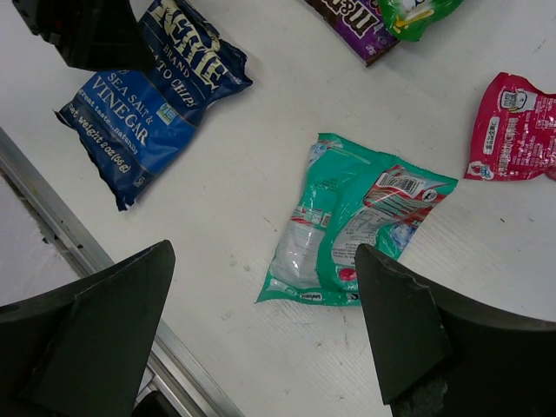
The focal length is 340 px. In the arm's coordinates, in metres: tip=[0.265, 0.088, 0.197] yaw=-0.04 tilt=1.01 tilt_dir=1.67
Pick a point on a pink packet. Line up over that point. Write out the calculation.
Pink packet: at (514, 132)
Where the gripper would land: (308, 251)
Error right in the image ≈ 0.171 m
Error up in the image ≈ 0.099 m
Image right, in the arm's axes = (cos(yaw), sin(yaw)) = (cos(-0.04), sin(-0.04)) = (0.999, -0.040)
Image up, in the arm's axes = (-sin(yaw), cos(yaw)) = (0.040, 0.999)
Move = error right × image right + error up × image up = 0.171 × (0.999, -0.040) + 0.099 × (0.040, 0.999) = (0.175, 0.092) m
Target = tip + move = (0.265, 0.088) + (0.175, 0.092) = (0.440, 0.180) m
Length of the move = √(0.175² + 0.092²) = 0.198 m
Lined up to begin with (within 0.02 m)? 0.198 ≥ 0.02, so no
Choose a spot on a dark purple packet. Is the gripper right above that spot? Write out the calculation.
Dark purple packet: at (356, 19)
Where the gripper would land: (308, 251)
Error right in the image ≈ 0.044 m
Error up in the image ≈ 0.215 m
Image right, in the arm's axes = (cos(yaw), sin(yaw)) = (cos(-0.04), sin(-0.04)) = (0.999, -0.040)
Image up, in the arm's axes = (-sin(yaw), cos(yaw)) = (0.040, 0.999)
Move = error right × image right + error up × image up = 0.044 × (0.999, -0.040) + 0.215 × (0.040, 0.999) = (0.053, 0.213) m
Target = tip + move = (0.265, 0.088) + (0.053, 0.213) = (0.318, 0.301) m
Length of the move = √(0.053² + 0.213²) = 0.219 m
Lined up (within 0.02 m)? 0.219 ≥ 0.02, so no
